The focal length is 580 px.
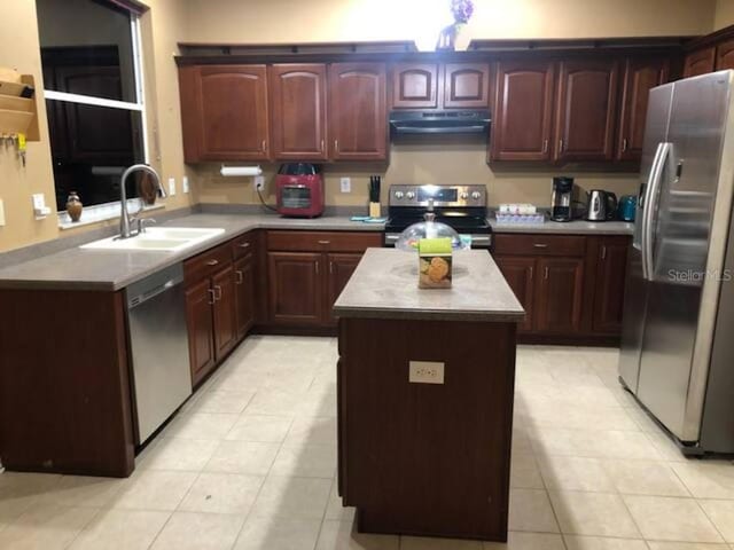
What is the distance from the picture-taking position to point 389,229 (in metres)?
4.20

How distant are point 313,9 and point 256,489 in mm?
3606

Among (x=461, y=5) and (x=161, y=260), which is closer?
(x=161, y=260)

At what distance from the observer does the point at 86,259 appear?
281 centimetres

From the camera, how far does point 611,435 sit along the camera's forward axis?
295cm

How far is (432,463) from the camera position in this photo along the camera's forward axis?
6.85 feet

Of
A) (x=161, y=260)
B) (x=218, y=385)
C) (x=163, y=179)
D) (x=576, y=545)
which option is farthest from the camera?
(x=163, y=179)

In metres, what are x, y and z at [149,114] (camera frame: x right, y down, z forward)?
(-1.54, -1.14, 4.10)

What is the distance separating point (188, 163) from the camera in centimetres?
464

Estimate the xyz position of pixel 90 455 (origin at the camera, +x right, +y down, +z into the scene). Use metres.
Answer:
(-1.22, 0.79, 2.55)

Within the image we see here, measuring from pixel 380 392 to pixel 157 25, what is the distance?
3.35m

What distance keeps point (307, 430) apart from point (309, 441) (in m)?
0.12

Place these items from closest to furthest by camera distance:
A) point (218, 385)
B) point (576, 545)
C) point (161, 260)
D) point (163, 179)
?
point (576, 545), point (161, 260), point (218, 385), point (163, 179)

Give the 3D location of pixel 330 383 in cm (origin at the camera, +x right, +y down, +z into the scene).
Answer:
(-22, 67, 357)

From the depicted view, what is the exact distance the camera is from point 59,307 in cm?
244

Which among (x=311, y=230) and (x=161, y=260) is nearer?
(x=161, y=260)

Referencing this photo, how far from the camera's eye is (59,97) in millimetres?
3170

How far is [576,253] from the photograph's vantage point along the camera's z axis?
4070mm

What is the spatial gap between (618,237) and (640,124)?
869 millimetres

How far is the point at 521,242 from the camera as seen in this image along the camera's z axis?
4094mm

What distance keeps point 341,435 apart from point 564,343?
267cm

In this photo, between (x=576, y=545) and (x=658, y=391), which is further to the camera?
(x=658, y=391)

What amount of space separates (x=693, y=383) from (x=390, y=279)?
1.51 meters
